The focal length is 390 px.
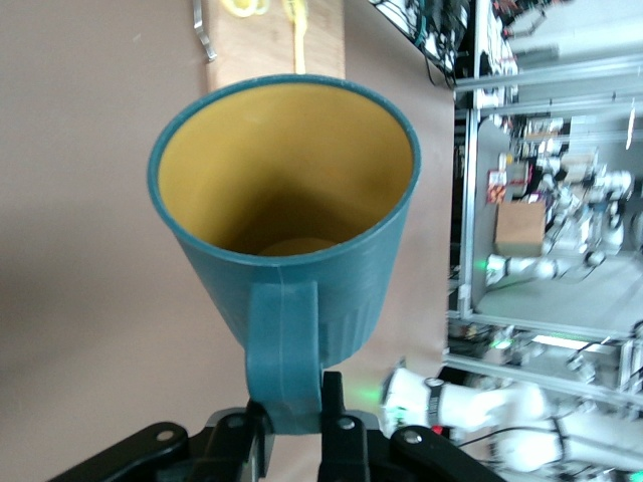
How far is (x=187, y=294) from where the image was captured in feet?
1.501

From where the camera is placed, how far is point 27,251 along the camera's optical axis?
0.311m

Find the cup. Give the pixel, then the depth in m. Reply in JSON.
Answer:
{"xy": [286, 230], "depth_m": 0.184}

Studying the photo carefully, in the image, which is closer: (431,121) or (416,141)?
(416,141)

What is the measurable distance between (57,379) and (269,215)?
0.974ft

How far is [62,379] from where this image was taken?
0.342 meters

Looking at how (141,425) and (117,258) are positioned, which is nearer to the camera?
(117,258)

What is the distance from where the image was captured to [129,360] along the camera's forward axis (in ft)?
1.303

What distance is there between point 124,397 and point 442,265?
1407 millimetres

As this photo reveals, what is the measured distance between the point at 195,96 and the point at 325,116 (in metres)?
0.359

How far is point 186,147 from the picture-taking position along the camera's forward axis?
0.125 meters

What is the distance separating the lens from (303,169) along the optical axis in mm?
157

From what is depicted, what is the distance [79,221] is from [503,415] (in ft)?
3.415

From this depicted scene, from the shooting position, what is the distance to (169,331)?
43.8 centimetres

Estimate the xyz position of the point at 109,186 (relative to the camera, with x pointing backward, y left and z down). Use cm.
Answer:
(-36.5, 20.4, -5.6)

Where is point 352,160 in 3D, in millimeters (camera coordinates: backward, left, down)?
(-147, -10, -32)

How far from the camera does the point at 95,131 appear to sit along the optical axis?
0.351 meters

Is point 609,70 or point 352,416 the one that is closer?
point 352,416
